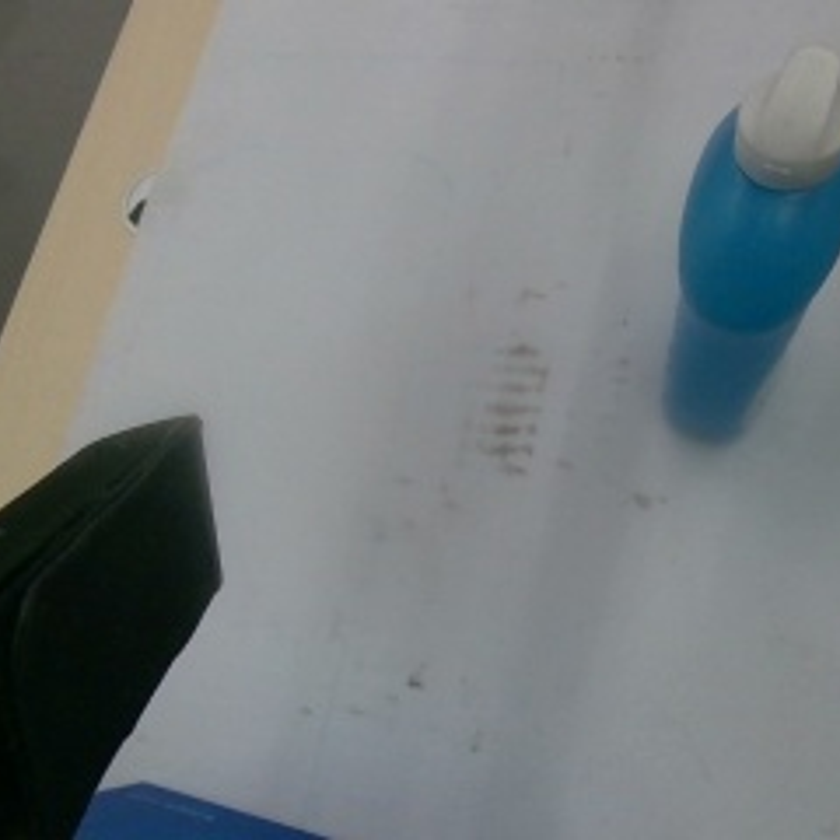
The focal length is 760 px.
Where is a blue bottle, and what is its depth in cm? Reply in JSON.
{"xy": [782, 169], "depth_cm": 21.6}
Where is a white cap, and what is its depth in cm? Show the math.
Position in the image: (796, 113)
Endpoints: (762, 84), (838, 161)
Size in pixels = √((838 − 762)² + (161 − 84)²) = 108 px
Actual size ≈ 3.1 cm
Distance from the camera = focal length × actual size / size in pixels = 760 × 3.1 / 108 = 21.8 cm
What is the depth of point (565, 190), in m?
0.436
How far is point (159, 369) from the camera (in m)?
0.452
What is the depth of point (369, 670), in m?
0.377
